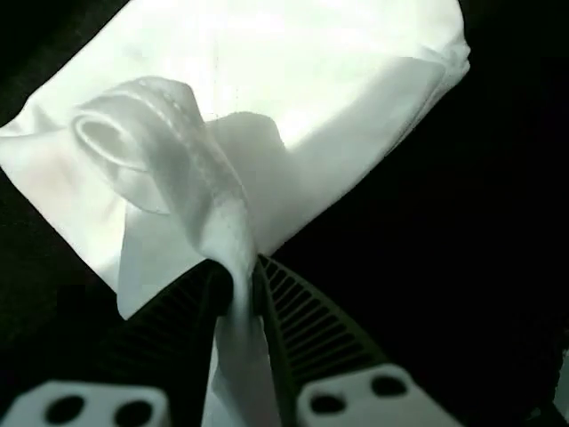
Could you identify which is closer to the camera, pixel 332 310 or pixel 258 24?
pixel 332 310

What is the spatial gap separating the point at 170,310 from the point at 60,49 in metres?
0.140

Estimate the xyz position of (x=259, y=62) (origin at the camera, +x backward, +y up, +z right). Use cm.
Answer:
(-16.4, 5.9, -0.6)

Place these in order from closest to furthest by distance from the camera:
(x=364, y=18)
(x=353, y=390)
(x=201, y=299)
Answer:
(x=353, y=390) < (x=201, y=299) < (x=364, y=18)

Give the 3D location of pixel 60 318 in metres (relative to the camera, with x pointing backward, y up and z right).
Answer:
(-0.221, -0.060, -0.117)

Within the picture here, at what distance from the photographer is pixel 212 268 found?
0.401 feet

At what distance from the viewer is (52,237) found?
20.5 cm

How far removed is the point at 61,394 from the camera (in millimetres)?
69

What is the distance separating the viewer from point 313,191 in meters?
0.165

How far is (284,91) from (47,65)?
0.348 ft

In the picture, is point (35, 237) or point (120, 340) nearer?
point (120, 340)

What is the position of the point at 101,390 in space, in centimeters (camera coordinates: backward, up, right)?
(-7.1, -3.2, -3.0)

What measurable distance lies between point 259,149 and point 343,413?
11.4 centimetres

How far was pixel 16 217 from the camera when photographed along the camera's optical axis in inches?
7.96

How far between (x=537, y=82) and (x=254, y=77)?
0.122 metres

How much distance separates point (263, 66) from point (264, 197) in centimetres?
5.3

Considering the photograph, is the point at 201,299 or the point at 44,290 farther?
the point at 44,290

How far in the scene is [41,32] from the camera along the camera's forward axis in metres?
0.174

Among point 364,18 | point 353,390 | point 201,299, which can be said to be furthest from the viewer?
point 364,18

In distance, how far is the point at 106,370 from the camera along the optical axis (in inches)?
3.03

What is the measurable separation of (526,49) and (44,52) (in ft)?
0.676

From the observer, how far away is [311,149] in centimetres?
16.3

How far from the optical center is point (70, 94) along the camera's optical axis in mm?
182
